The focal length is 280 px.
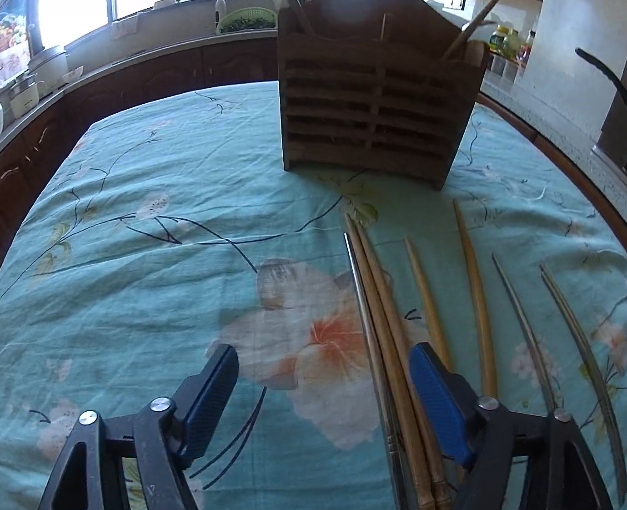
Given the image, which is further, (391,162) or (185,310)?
(391,162)

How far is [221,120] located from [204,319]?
25.7cm

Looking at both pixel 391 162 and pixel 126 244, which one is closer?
pixel 126 244

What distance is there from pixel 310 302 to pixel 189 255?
82 millimetres

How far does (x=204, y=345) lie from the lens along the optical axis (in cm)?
12.8

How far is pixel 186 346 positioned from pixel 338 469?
0.306 feet

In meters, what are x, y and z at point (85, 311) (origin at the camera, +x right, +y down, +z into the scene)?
(-0.148, 0.033, 0.133)

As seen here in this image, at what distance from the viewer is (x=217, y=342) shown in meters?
0.13

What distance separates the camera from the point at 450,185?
228 mm

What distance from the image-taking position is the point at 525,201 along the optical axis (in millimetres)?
225

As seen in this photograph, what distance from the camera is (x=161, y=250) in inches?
6.51

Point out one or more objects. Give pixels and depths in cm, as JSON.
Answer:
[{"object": "utensil holder", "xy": [374, 93], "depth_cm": 16.8}]

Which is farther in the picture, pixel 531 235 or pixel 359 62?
pixel 531 235

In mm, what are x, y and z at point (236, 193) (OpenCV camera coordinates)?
(-59, -47, 204)

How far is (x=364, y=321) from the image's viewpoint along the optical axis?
0.14m

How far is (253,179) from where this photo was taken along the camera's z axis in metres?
0.22

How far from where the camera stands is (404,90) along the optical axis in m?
0.16

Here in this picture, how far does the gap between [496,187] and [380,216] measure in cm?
15.3
